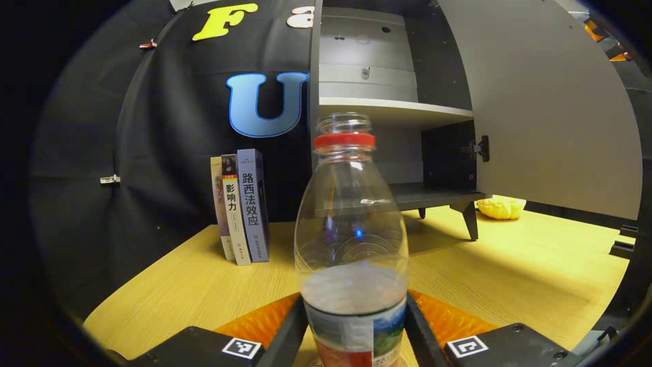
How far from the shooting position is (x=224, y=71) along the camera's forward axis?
71.4 centimetres

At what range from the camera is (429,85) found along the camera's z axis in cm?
55.9

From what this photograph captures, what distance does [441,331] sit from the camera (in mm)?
68

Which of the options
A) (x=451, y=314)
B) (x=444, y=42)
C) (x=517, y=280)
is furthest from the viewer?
(x=444, y=42)

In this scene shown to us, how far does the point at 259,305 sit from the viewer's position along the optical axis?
272mm

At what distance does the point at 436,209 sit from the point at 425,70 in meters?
0.581

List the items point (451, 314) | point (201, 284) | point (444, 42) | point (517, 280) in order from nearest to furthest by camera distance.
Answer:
point (451, 314) → point (517, 280) → point (201, 284) → point (444, 42)

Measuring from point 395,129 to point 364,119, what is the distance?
55.6 centimetres

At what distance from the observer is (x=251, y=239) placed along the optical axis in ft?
1.390

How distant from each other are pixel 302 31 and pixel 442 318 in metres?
1.119

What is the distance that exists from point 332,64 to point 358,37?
0.620 ft

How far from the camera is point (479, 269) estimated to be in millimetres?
294

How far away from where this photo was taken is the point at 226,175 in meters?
0.393

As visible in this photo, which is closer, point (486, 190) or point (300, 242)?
point (300, 242)

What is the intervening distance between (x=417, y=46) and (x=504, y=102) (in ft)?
1.576

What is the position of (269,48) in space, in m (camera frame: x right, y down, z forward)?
(-0.261, -0.648, 0.747)

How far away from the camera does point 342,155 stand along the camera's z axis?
11.0cm

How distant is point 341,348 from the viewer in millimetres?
86

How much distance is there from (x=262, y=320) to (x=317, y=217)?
73 mm

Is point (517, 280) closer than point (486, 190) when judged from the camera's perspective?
Yes

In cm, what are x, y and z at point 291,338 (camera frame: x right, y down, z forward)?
(-2.1, 8.9, 8.5)

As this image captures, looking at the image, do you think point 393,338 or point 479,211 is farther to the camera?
point 479,211

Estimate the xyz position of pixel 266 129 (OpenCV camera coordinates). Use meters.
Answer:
(-0.221, -0.222, 0.760)
